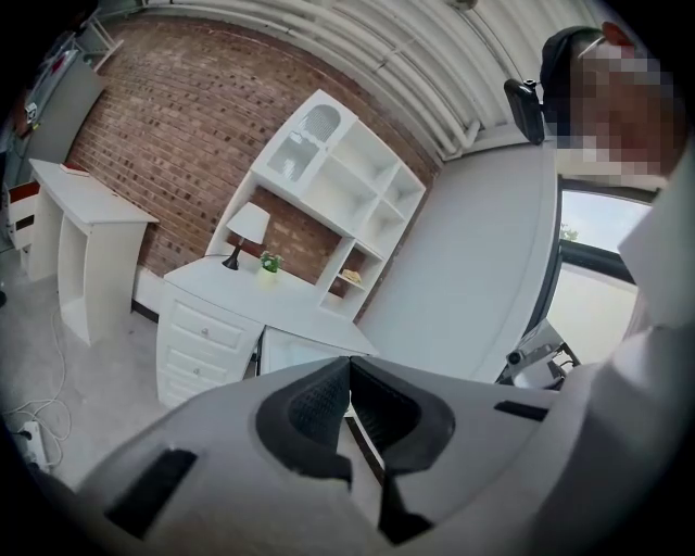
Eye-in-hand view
Input: Can you estimate how far the point at x=437, y=258 is from the lamp @ x=249, y=226? Answer in cm.
Output: roughly 129.8 centimeters
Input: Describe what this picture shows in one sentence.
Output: A tilted fisheye view over a gripper shows a room with a white desk and hutch holding a lamp and a small green plant, with a person whose face is pixelated at the upper right.
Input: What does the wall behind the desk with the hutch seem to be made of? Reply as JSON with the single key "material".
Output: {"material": "brick"}
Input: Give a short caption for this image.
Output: Gripper's view of a white desk
